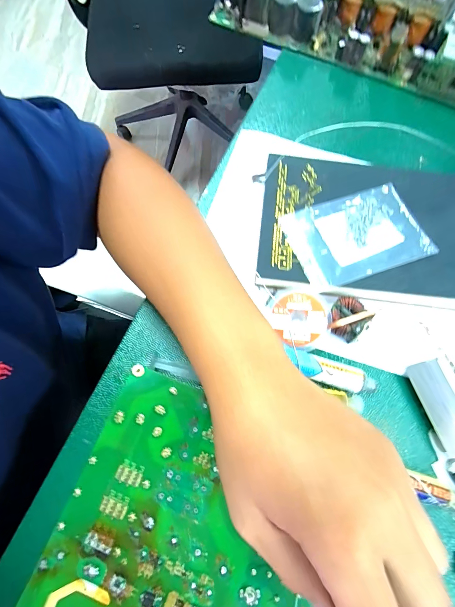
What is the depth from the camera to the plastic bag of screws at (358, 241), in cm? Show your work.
Edge pixels: (295, 256), (412, 217)
True size across the view ≈ 11.2 cm
Size in pixels = √((412 − 295)² + (256 − 217)²) = 123 px
Focal length ≈ 280 px
Depth = focal length × true size ÷ size in pixels = 280 × 11.2 ÷ 123 = 25.5 cm
